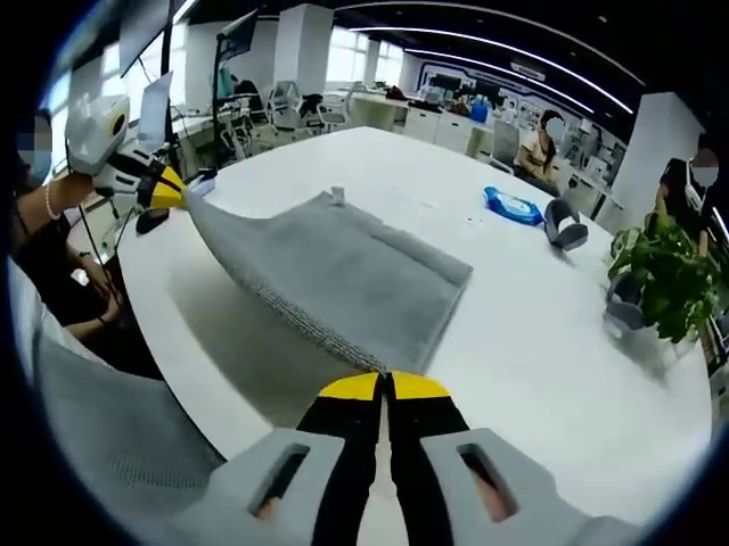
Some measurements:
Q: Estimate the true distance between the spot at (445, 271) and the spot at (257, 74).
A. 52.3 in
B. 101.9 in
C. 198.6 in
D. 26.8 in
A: C.
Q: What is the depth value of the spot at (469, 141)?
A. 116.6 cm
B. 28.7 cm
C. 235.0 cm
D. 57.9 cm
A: C.
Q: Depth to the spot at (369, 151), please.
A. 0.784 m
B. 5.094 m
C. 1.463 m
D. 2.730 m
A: A.
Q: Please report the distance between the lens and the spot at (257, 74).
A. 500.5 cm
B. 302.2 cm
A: B.
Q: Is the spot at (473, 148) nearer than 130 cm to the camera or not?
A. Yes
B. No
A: B.
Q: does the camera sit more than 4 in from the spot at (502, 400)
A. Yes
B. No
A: A.
